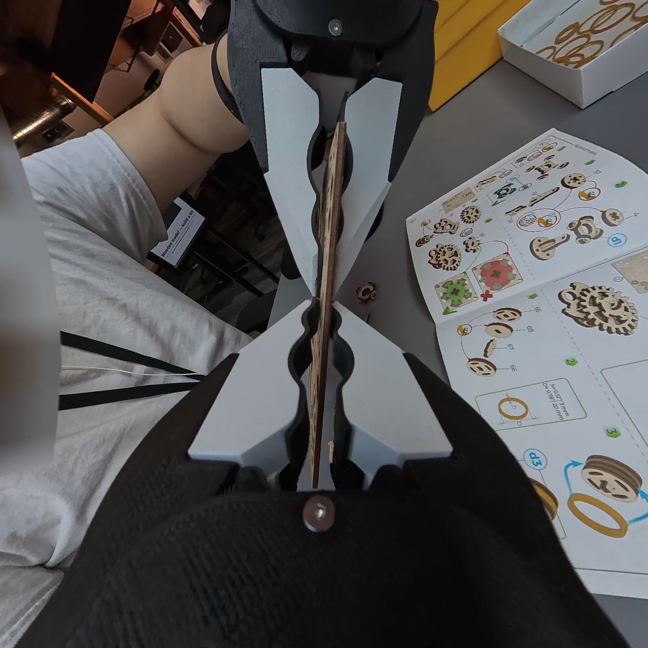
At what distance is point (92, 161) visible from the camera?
0.326 metres

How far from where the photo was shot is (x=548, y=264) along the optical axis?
0.595 feet

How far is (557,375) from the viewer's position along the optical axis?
0.503ft

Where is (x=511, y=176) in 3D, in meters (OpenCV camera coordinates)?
(0.162, -0.128, 0.236)

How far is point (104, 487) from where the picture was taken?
259 millimetres

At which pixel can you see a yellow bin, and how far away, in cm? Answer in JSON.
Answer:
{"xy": [459, 52], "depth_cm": 33.4}

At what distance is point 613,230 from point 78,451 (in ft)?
1.479

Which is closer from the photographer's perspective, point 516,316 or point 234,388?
point 234,388

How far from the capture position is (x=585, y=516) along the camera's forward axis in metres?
0.123

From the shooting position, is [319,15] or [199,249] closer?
[319,15]

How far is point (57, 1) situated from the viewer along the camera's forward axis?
3.595 m

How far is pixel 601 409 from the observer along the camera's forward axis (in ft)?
0.447

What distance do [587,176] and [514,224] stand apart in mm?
47

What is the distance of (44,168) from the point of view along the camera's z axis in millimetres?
312

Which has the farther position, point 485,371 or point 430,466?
point 485,371

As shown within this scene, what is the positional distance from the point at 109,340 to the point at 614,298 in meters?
0.441

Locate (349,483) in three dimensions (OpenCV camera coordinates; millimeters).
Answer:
(19, 119, 203)

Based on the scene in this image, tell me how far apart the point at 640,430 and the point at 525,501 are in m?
0.126

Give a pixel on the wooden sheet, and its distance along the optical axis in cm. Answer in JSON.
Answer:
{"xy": [324, 315], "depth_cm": 12.2}

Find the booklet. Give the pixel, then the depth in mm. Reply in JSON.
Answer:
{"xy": [543, 315], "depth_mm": 171}
